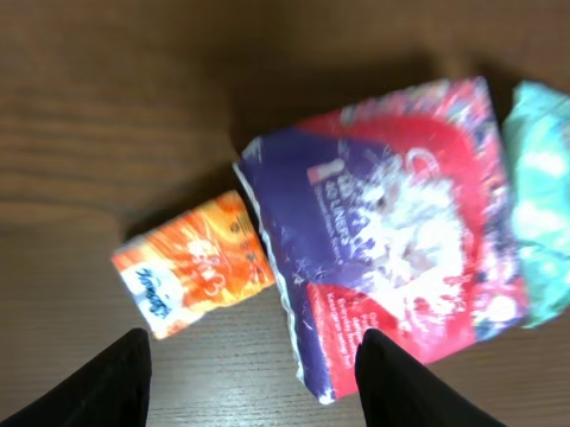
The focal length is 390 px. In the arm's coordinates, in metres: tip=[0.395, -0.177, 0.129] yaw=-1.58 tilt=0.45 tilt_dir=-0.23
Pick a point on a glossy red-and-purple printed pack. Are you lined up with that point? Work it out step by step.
Glossy red-and-purple printed pack: at (374, 183)
Going straight down, the gripper lands at: (229, 276)
Gap right in the image ≈ 0.062 m
Gap up in the image ≈ 0.047 m
Image right, in the arm's axes = (cos(yaw), sin(yaw)) = (cos(-1.58), sin(-1.58)) = (-0.009, -1.000)
Image up, in the arm's axes = (-sin(yaw), cos(yaw)) = (1.000, -0.009)
Move = gap right × image right + gap up × image up = 0.062 × (-0.009, -1.000) + 0.047 × (1.000, -0.009) = (0.046, -0.062) m
Target = tip + move = (0.395, -0.177) + (0.046, -0.062) = (0.441, -0.239) m
Distance to move = √(0.046² + (-0.062)²) = 0.077 m
Lined up (within 0.02 m)? 0.077 ≥ 0.02, so no
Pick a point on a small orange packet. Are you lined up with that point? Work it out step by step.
Small orange packet: at (192, 266)
Going straight down, the gripper lands at: (229, 276)
Gap right in the image ≈ -0.019 m
Gap up in the image ≈ 0.005 m
Image right, in the arm's axes = (cos(yaw), sin(yaw)) = (cos(-1.58), sin(-1.58)) = (-0.009, -1.000)
Image up, in the arm's axes = (-sin(yaw), cos(yaw)) = (1.000, -0.009)
Move = gap right × image right + gap up × image up = -0.019 × (-0.009, -1.000) + 0.005 × (1.000, -0.009) = (0.005, 0.019) m
Target = tip + move = (0.395, -0.177) + (0.005, 0.019) = (0.400, -0.158) m
Distance to move = √(0.005² + 0.019²) = 0.01965 m
Lined up (within 0.02 m)? 0.01965 < 0.02, so yes
